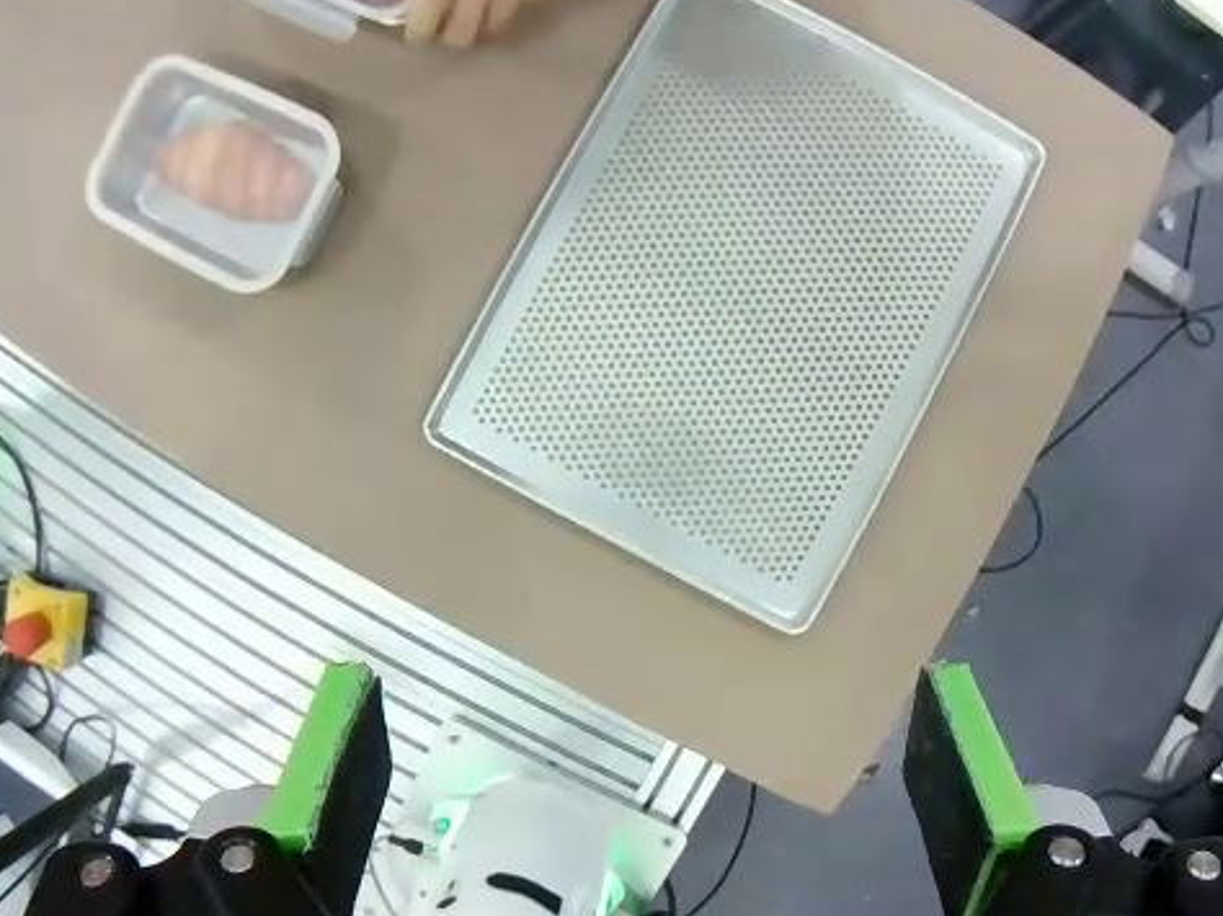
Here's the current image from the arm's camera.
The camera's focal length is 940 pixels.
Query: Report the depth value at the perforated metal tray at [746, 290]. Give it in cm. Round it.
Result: Seen from the camera, the perforated metal tray at [746, 290] lies at a depth of 65 centimeters.
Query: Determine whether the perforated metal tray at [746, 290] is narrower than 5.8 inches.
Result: No
